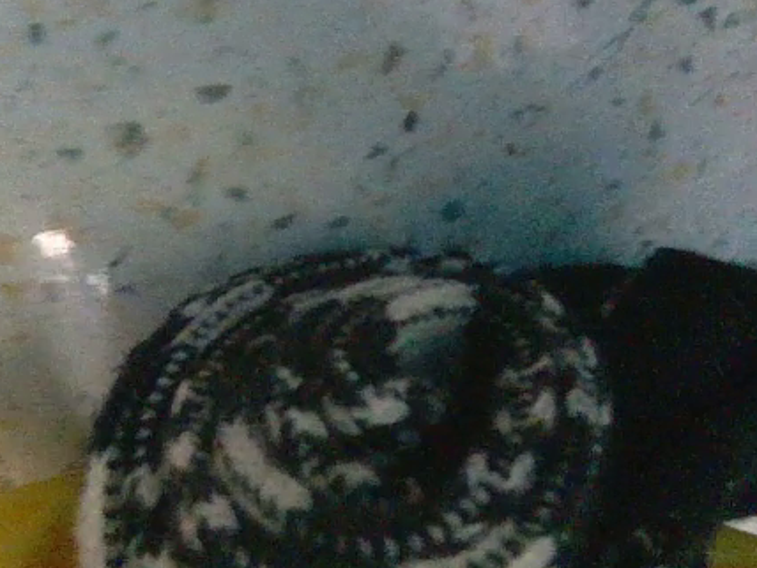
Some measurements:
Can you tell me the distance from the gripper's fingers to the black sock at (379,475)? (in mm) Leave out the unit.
38
